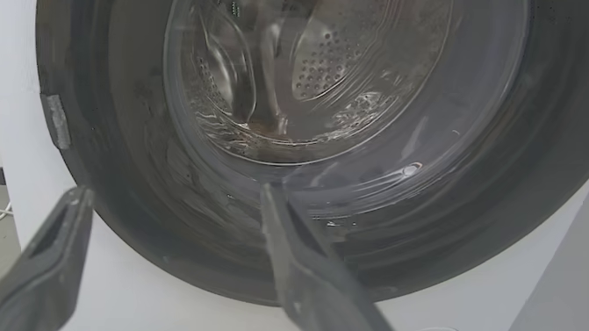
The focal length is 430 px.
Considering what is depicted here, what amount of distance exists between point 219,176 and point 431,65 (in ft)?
0.76

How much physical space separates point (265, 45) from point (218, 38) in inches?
1.85

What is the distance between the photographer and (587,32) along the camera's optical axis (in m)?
0.40

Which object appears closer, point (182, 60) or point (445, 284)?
point (182, 60)

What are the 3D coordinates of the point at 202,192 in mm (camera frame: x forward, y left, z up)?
(411, 89, -26)

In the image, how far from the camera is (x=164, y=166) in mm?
383

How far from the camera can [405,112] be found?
1.577 ft

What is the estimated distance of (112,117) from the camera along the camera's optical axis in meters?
0.34

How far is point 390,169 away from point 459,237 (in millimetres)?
96

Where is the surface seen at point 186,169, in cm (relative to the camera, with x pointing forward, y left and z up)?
(39.8, 10.1, -0.3)

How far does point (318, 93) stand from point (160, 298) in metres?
0.29

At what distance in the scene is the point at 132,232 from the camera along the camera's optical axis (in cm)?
38.9

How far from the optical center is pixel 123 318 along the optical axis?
48.7 cm

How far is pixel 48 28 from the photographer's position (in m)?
0.29

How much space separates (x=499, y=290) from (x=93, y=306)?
50.3cm

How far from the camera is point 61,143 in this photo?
32.0 cm

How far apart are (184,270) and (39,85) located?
22.9 cm

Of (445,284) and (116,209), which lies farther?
(445,284)

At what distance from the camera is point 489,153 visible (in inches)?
17.92

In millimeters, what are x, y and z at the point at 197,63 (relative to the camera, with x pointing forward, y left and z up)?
(385, 87, 93)

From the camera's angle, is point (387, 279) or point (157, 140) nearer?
point (157, 140)
